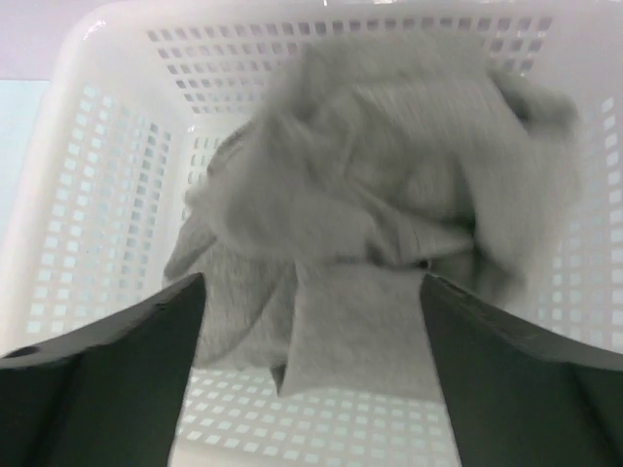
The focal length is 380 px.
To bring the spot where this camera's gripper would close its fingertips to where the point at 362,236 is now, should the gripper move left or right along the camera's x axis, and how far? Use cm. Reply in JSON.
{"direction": "right", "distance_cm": 2.5}

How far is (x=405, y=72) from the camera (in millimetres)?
201

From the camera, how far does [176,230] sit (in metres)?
0.315

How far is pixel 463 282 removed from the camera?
21.7cm

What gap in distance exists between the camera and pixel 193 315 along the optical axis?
0.130 m

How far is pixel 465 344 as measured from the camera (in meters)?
0.103

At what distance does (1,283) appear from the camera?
0.219 meters

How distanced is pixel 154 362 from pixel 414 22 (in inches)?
8.72

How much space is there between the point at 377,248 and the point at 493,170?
0.077 meters

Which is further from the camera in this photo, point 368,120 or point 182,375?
point 368,120

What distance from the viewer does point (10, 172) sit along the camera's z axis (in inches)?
14.32

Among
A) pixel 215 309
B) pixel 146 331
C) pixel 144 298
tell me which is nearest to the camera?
pixel 146 331

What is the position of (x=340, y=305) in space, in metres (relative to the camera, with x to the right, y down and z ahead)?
(0.012, 0.035, 0.194)

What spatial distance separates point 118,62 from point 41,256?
0.470 feet

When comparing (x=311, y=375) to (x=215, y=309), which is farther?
(x=215, y=309)

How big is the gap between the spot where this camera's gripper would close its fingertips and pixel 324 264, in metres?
0.045

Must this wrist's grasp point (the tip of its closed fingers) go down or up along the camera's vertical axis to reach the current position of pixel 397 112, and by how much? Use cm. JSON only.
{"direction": "up", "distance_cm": 8.1}

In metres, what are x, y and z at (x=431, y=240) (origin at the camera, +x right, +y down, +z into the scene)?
(0.062, 0.002, 0.205)

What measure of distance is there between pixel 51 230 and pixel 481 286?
0.869 ft

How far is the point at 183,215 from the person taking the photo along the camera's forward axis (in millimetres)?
316

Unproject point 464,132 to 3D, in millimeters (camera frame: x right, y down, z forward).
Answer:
(80, -56, 204)

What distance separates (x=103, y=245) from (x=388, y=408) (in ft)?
0.723

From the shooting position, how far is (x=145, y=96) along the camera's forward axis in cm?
29.1

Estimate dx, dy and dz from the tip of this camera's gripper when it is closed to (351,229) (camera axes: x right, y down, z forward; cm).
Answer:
(2.0, -2.1, 4.6)

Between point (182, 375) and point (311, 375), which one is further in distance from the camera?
point (311, 375)

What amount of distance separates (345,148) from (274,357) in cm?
12.5

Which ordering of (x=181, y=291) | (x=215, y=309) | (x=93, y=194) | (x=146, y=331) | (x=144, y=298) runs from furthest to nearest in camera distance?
(x=144, y=298), (x=93, y=194), (x=215, y=309), (x=181, y=291), (x=146, y=331)
